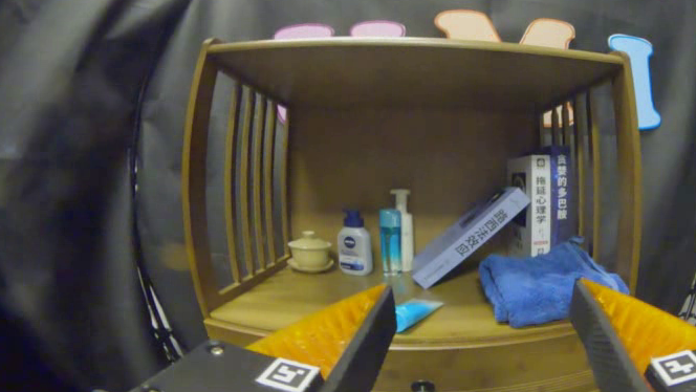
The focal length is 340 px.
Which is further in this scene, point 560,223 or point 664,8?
point 664,8

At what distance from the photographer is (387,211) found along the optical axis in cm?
62.5

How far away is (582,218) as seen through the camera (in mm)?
441

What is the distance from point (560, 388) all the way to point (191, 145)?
22.82 inches

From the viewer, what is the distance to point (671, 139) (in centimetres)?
59.2

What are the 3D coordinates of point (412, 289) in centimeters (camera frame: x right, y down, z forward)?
(9.6, 17.8, 54.5)

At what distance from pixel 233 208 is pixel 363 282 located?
0.264 metres

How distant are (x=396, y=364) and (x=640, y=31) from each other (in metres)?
1.058

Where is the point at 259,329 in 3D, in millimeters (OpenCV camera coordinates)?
(-131, 194, 407)

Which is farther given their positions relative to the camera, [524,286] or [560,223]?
[560,223]

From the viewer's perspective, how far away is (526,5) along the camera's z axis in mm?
614

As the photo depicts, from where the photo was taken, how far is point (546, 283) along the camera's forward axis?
358 mm

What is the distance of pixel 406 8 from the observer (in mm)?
657

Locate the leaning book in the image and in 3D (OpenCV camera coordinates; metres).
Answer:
(471, 238), at (0.191, 0.080, 0.517)

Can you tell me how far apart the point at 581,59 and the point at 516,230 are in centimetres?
38.3

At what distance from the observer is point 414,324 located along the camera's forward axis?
41.0cm

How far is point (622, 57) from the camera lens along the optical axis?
30.7 cm

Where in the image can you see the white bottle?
[352,245]

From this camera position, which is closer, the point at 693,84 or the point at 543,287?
the point at 543,287
